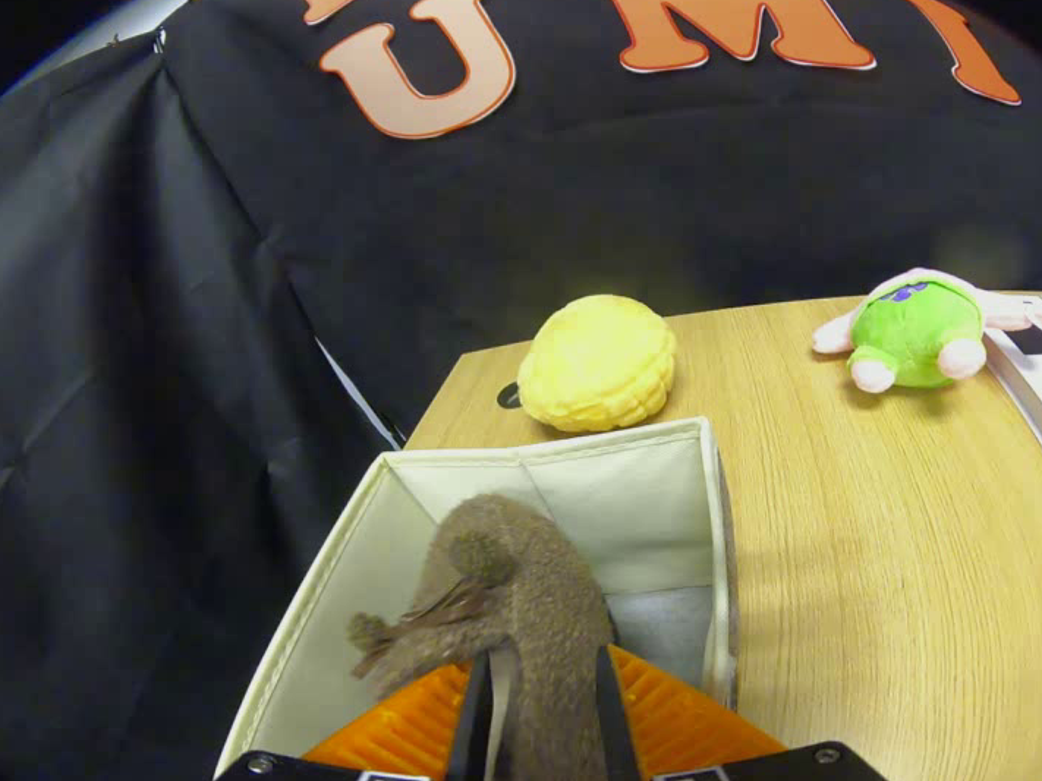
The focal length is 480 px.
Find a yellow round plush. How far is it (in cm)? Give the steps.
Pixel: (598, 364)
Edge pixels: (522, 363), (674, 363)
Span in pixels = 674 - 522 = 152 px
Real span ≈ 14.8 cm
Distance from the camera = focal length * real span / span in pixels = 480 * 14.8 / 152 = 46.7 cm
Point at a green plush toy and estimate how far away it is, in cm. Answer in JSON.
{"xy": [912, 330], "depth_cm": 30.5}
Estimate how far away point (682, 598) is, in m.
0.29
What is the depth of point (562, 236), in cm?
65.9
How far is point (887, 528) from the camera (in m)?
0.28
